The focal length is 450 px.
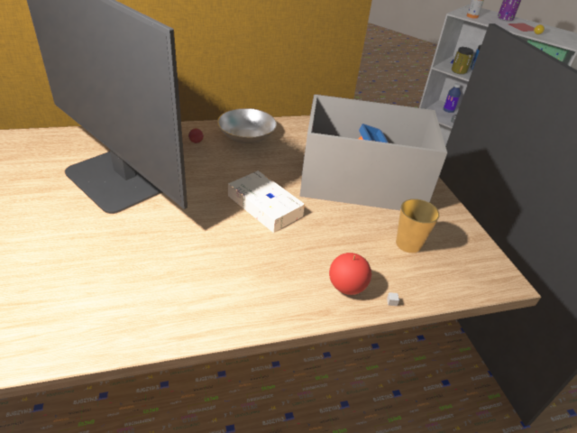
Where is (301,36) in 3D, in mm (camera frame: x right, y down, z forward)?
(44, -600, 1510)

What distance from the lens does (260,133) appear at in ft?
4.22

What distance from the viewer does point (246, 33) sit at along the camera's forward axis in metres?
1.46

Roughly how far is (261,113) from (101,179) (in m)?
0.49

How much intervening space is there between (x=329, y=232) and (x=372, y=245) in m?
0.10

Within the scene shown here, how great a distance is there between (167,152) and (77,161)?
0.41 m

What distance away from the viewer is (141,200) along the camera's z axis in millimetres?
1013

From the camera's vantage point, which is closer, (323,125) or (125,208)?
(125,208)

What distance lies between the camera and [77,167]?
108.0 cm

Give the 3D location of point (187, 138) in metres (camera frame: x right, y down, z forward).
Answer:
(-0.278, -0.214, 1.240)

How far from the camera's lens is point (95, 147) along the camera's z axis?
1.17 meters

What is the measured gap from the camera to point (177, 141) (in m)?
0.79

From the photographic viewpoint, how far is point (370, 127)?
1124 millimetres

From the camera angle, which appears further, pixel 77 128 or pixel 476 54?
pixel 476 54

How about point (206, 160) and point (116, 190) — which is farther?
point (206, 160)

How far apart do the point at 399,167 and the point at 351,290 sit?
32.7cm

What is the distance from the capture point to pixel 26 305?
0.78 m
